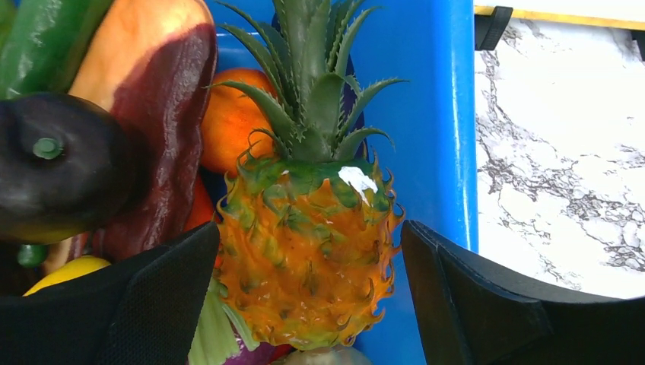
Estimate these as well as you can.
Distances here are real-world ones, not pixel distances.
The straight-line distance between the spot at pixel [46, 136] and the spot at pixel [182, 311] is 8.2 cm.
The spot at pixel [602, 147] lies at a distance from the spot at pixel [125, 111] of about 36.7 cm.
Weighing the spot at pixel [602, 147] against the spot at pixel [182, 311] for camera distance, the nearer is the spot at pixel [182, 311].
From where the picture was taken, the spot at pixel [36, 234] is about 12.6 cm away.
The spot at pixel [125, 111] has a depth from the camera of 15.6 cm.
From the viewpoint of this photo, the spot at pixel [327, 136] is 15.5 cm away.
